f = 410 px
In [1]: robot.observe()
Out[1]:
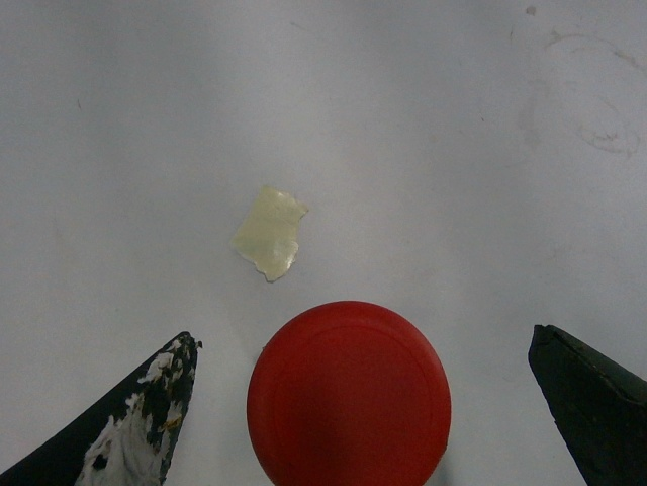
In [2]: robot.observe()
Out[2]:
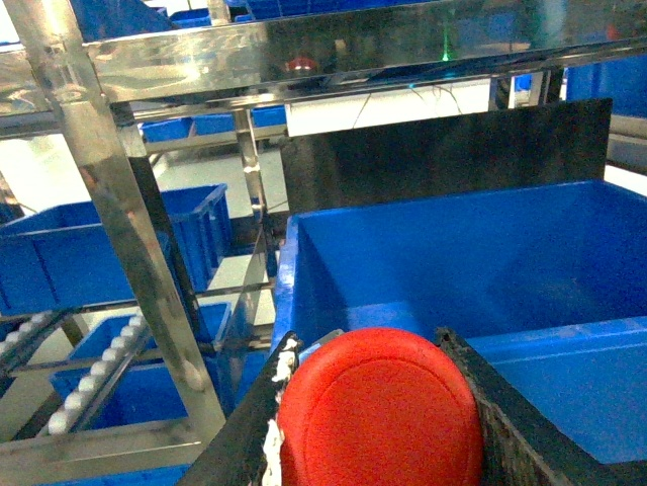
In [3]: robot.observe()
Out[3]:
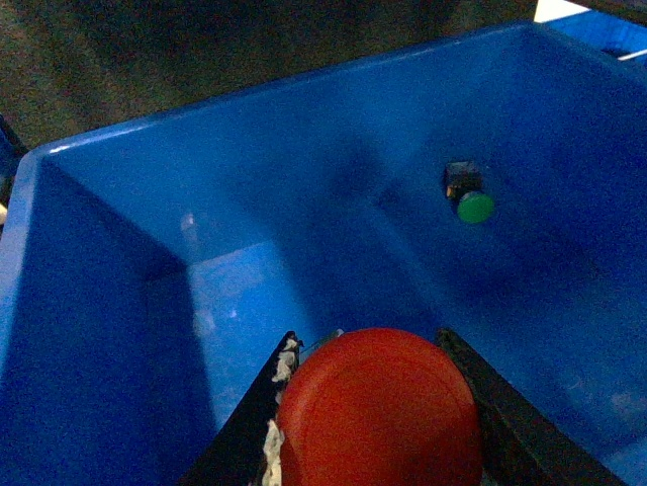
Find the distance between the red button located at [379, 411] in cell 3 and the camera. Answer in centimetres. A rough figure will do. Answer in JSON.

{"estimate_cm": 7}

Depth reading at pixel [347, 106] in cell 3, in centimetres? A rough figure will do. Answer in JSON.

{"estimate_cm": 35}

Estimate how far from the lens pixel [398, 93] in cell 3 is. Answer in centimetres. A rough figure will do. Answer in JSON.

{"estimate_cm": 37}

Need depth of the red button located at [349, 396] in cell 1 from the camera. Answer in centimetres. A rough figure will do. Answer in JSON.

{"estimate_cm": 7}

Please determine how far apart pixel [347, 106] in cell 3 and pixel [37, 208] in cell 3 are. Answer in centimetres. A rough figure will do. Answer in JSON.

{"estimate_cm": 24}

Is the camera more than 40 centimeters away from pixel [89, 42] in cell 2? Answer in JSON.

{"estimate": false}

